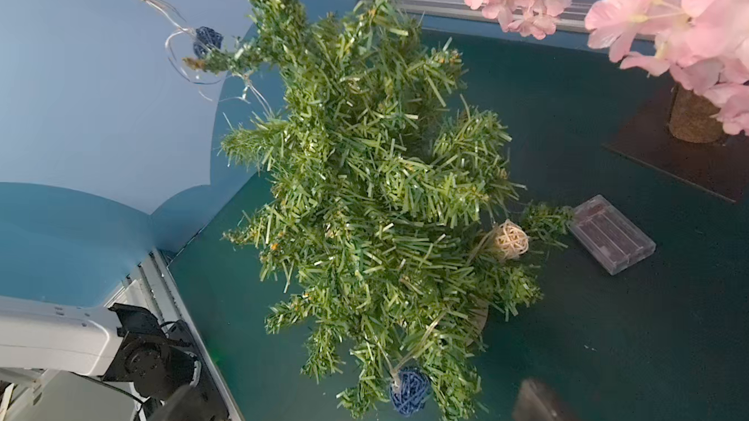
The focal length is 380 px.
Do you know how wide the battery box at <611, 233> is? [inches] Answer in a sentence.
I'd say 2.3 inches.
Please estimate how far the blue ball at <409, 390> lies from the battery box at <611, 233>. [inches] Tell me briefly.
Looks like 11.9 inches.
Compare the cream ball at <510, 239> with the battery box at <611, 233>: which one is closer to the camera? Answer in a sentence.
The cream ball is closer.
